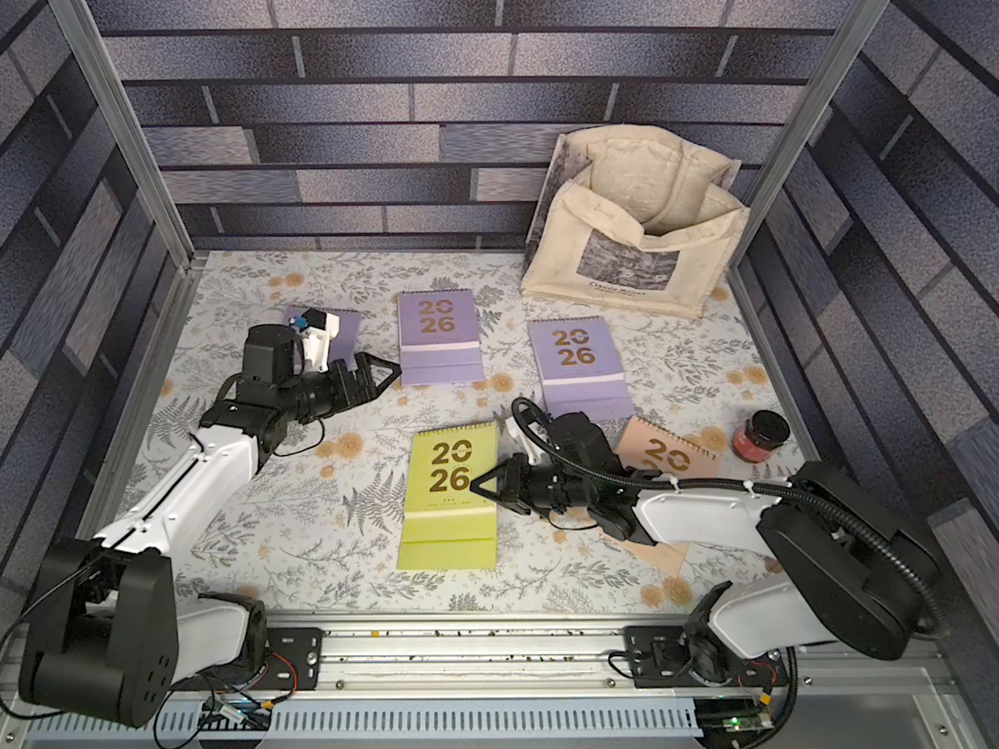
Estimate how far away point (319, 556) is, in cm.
84.4
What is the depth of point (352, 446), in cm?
95.5
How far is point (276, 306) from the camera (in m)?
1.144
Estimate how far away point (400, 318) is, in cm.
110.5
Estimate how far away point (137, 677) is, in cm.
40.9
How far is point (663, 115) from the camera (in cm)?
103.8
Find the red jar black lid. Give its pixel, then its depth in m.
(758, 435), 0.879 m
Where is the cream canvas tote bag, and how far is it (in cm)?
(640, 215), 115.0 cm
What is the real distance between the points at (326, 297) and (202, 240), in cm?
32.9
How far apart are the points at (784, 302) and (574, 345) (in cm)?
41.5
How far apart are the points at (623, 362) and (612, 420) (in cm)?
12.6
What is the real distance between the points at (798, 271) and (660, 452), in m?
0.444
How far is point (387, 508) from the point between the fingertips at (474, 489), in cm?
14.3
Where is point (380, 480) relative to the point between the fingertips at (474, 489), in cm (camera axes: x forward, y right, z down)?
6.1, -14.5, 0.6
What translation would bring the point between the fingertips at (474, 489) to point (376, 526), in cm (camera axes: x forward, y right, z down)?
1.4, -14.7, 6.1
